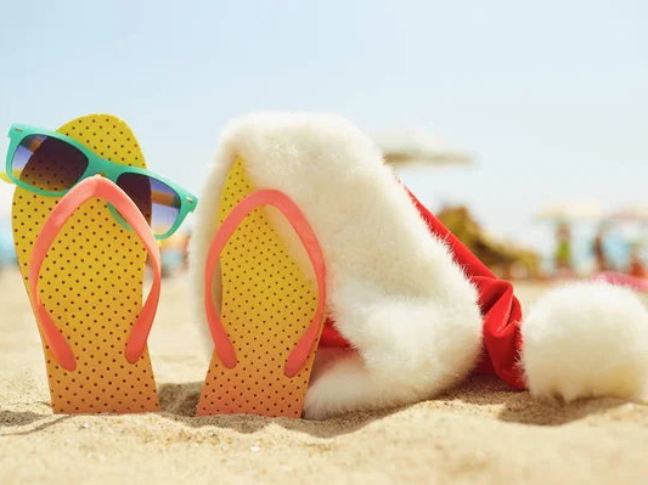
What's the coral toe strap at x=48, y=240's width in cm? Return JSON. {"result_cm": 9.4}
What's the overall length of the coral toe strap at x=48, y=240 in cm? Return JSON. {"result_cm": 14.1}
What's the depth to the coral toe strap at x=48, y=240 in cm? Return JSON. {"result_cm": 65.5}
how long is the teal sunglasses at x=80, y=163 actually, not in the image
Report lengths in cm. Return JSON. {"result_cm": 14.6}
